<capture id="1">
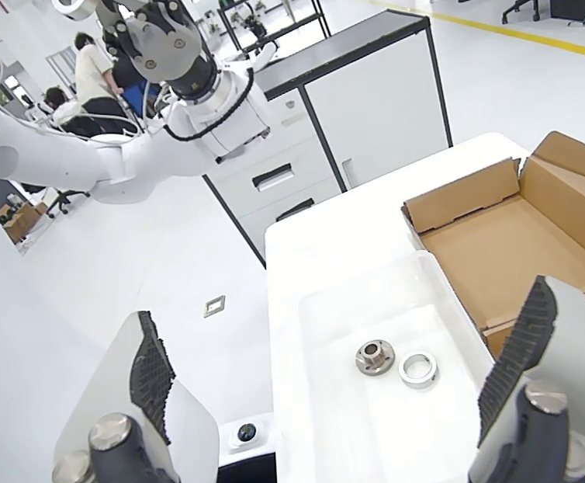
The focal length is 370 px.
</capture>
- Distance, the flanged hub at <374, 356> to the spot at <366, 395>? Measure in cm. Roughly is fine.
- 5 cm.
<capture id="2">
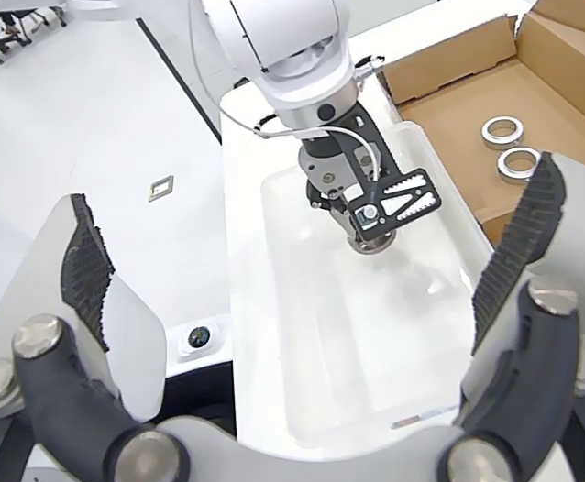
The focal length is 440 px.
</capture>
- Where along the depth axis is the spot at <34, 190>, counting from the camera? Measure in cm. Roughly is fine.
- 246 cm.
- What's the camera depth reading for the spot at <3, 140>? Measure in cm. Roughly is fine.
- 315 cm.
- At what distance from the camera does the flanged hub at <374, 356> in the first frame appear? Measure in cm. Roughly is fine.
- 48 cm.
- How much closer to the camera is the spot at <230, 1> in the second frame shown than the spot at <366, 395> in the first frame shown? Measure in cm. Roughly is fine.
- 18 cm.
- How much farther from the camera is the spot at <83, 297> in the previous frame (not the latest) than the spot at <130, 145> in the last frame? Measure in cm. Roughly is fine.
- 54 cm.
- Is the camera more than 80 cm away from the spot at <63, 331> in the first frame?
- No.
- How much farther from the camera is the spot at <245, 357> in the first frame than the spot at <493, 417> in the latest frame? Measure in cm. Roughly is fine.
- 152 cm.
